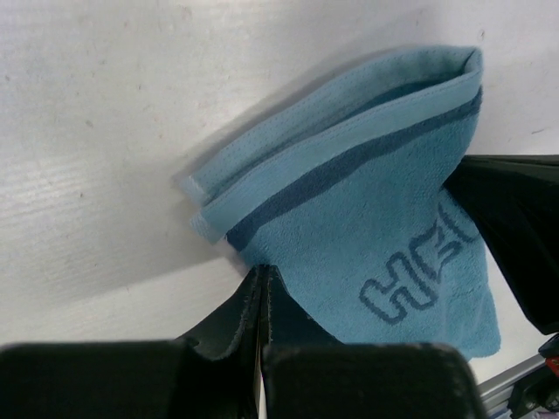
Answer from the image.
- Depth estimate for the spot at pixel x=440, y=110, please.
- 13.7 cm.
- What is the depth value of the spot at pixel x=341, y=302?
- 18.0 cm.
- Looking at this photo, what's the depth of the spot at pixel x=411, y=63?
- 13.2 cm.
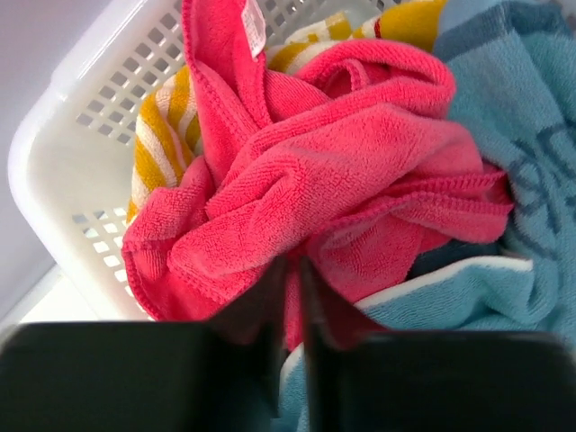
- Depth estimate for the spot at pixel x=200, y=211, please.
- 17.0 cm.
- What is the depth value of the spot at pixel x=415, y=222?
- 14.7 cm.
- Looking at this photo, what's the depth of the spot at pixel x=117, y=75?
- 18.4 cm.
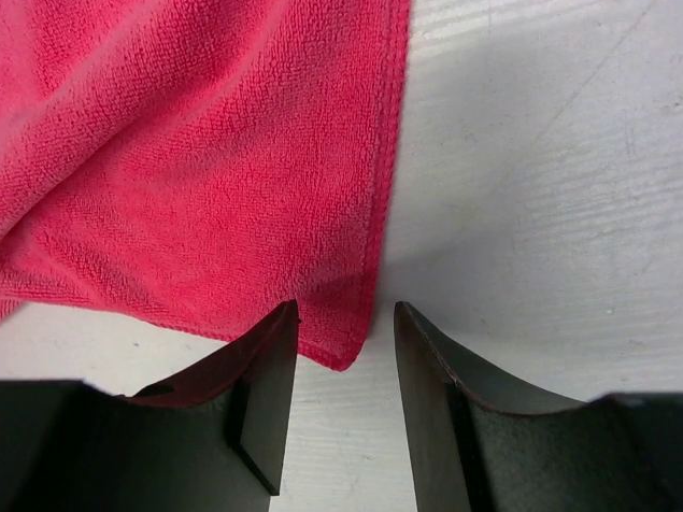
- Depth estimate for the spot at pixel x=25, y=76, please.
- 15.1 cm.
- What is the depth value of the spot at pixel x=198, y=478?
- 6.0 cm.
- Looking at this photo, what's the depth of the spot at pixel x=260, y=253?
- 15.6 cm.
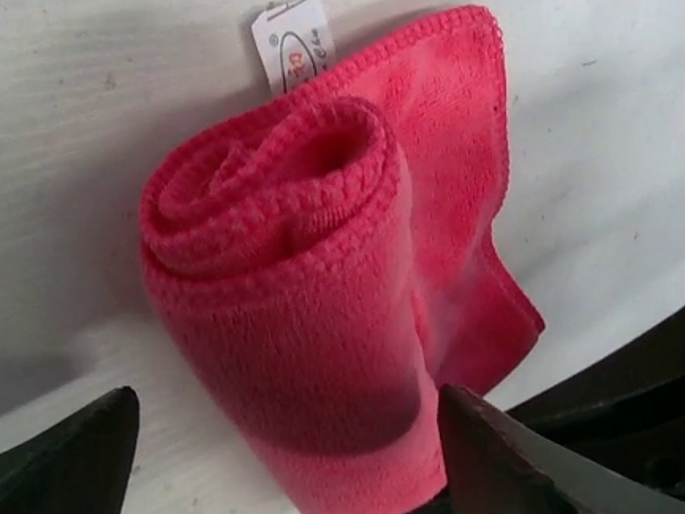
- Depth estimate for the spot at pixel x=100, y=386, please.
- 15.9 cm.
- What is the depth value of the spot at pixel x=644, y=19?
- 27.3 cm.
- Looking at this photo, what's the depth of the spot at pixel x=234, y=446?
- 20.3 cm.
